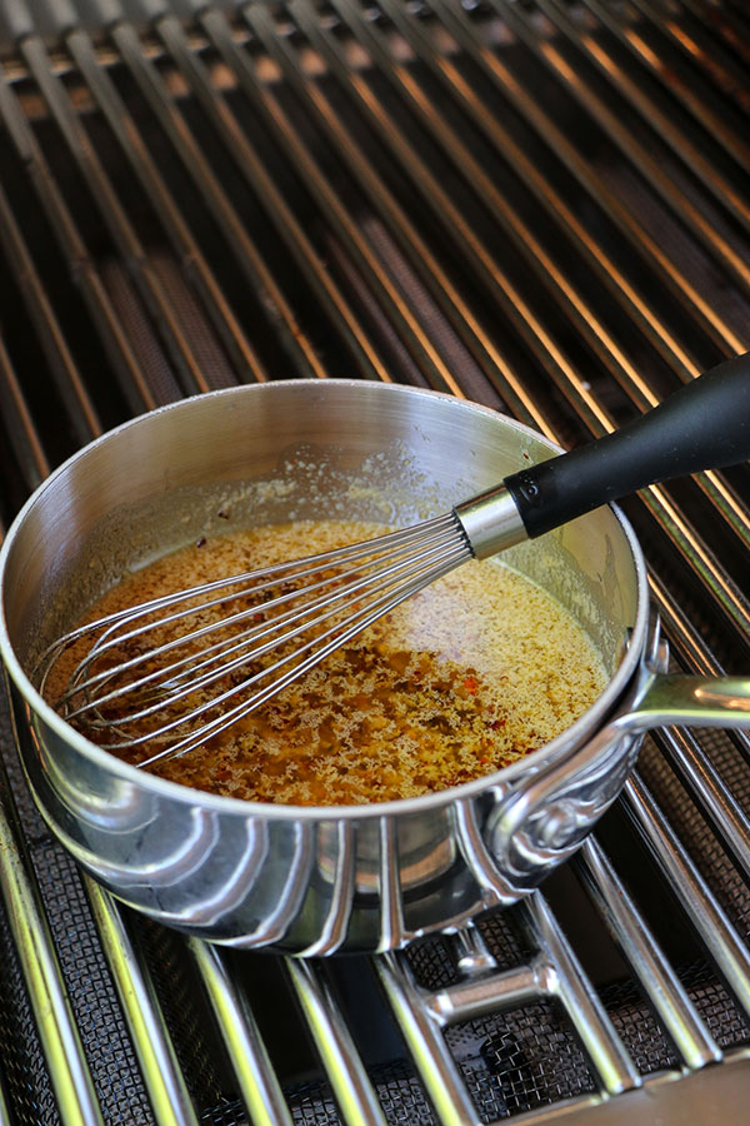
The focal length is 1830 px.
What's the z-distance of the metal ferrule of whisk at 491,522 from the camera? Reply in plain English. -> The camera sees the metal ferrule of whisk at 491,522 at a depth of 19.5 inches.
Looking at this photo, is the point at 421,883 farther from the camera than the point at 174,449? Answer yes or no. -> No
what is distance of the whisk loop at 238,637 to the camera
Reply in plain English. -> The estimated depth of the whisk loop at 238,637 from the camera is 19.9 inches.
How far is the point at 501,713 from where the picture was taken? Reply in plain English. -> The point at 501,713 lies at roughly 21.0 inches from the camera.
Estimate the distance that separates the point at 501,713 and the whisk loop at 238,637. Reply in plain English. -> A straight line from the point at 501,713 to the whisk loop at 238,637 would be 3.3 inches long.
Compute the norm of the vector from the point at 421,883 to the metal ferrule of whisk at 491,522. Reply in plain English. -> The point at 421,883 and the metal ferrule of whisk at 491,522 sit about 4.0 inches from each other.
